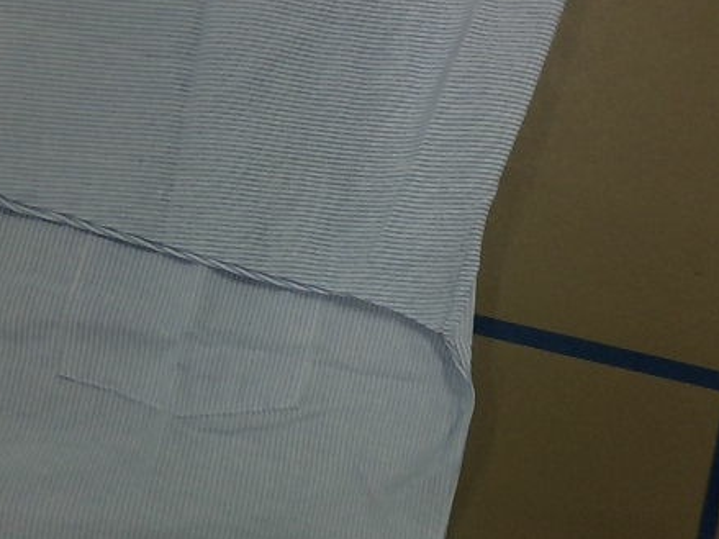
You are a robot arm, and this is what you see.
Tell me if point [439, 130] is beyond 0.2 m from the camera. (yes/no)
yes
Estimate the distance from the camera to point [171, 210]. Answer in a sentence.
The camera is 0.362 m from point [171, 210].
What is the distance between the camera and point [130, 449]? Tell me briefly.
About 0.347 m from the camera.
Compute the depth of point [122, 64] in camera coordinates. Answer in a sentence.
Its depth is about 0.368 m.
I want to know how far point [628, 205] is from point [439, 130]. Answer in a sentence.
I'd say 0.106 m.
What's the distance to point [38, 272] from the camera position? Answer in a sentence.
It's about 0.352 m away.
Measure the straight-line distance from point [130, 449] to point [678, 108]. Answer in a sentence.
That's roughly 0.323 m.
